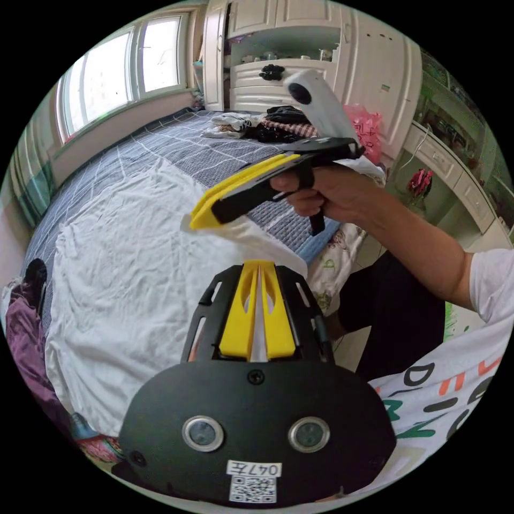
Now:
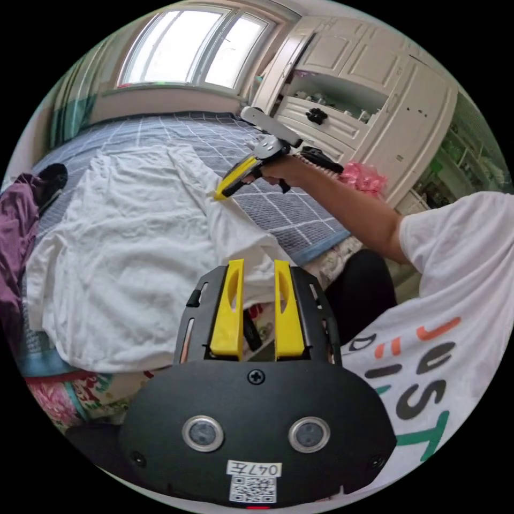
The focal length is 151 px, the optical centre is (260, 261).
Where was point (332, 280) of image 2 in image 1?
[331, 293]
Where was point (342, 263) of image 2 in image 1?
[350, 259]
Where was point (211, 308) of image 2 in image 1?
moved
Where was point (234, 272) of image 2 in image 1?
moved
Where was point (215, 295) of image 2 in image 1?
moved
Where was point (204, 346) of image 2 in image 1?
on the gripper
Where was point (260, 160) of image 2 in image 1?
moved
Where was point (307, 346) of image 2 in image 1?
on the gripper
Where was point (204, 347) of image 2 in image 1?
on the gripper
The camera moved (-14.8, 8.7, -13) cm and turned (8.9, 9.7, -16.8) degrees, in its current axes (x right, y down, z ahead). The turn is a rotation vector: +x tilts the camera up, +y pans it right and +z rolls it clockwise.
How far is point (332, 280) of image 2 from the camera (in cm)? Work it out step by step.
Same point in image 1: (331, 293)
Lens distortion: too large to triangulate
Depth ≈ 42.3 cm
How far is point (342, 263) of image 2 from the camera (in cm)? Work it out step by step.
Same point in image 1: (350, 259)
Lens distortion: too large to triangulate
Depth ≈ 49.0 cm
